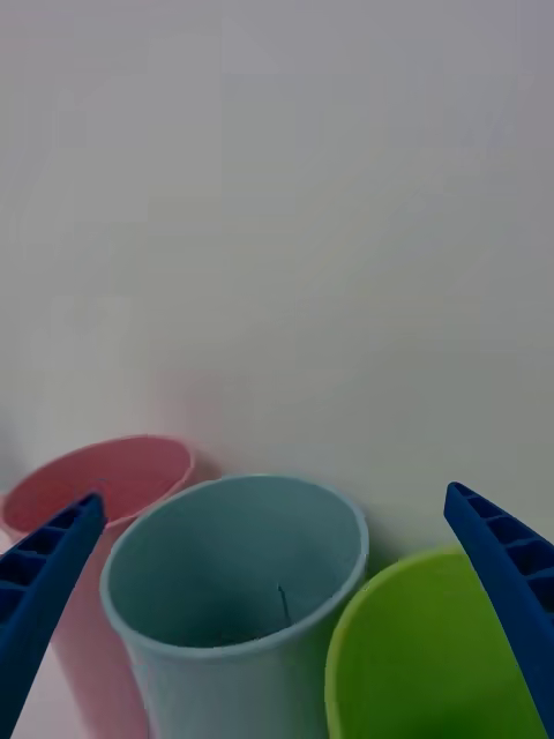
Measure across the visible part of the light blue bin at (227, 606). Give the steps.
True span ≈ 12.8 cm
Opposite edges: (104, 607), (342, 607)
Span in the image = 342 − 104 = 238 px
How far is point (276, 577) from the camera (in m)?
0.372
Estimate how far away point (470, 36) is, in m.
0.202
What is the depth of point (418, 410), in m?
0.278
